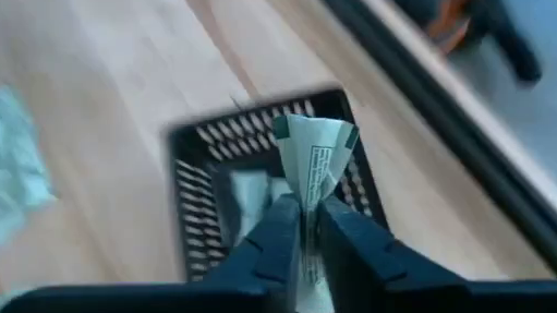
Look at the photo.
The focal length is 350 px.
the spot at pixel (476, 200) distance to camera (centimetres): 23.6
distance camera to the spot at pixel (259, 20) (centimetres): 29.3
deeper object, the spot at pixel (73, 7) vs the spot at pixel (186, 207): spot at pixel (73, 7)
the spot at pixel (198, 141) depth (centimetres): 22.7
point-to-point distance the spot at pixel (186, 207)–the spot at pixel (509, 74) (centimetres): 134.0
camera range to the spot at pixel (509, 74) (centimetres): 119.8
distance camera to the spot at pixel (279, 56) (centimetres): 28.2
